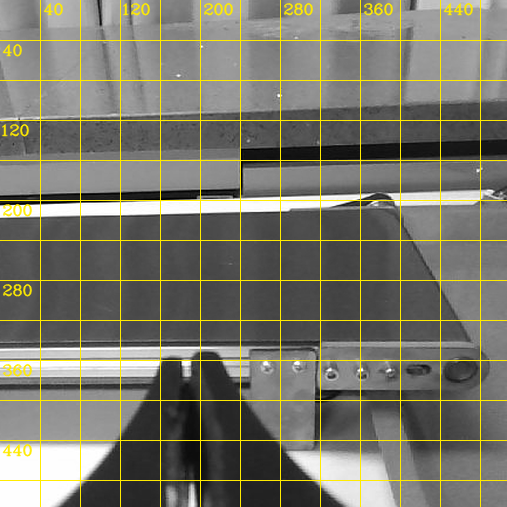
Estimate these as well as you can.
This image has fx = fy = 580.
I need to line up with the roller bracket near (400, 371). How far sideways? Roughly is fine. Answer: 10 cm right
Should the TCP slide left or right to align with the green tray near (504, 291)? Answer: right
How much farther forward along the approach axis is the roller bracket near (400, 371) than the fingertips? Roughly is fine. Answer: 15 cm
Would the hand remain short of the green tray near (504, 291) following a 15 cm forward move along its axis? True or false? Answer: true
